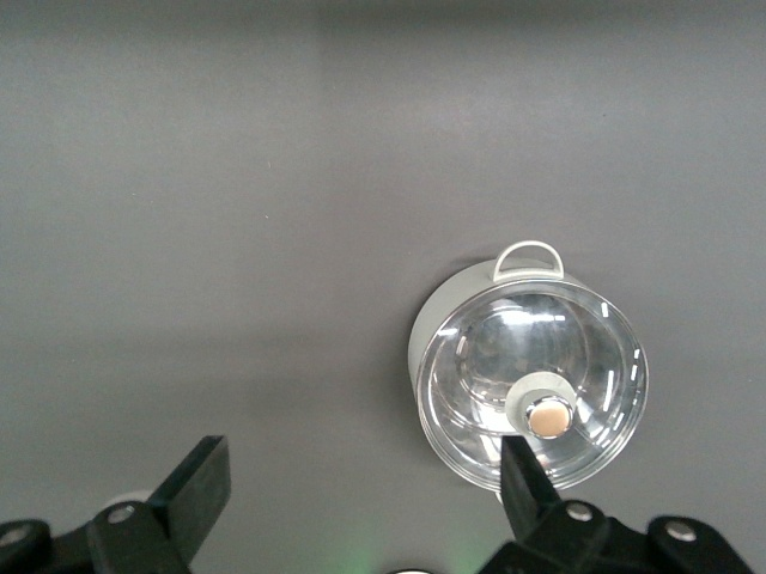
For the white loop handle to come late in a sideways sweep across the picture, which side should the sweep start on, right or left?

left

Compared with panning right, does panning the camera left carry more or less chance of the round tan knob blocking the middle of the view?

less

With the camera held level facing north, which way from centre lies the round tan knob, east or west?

east

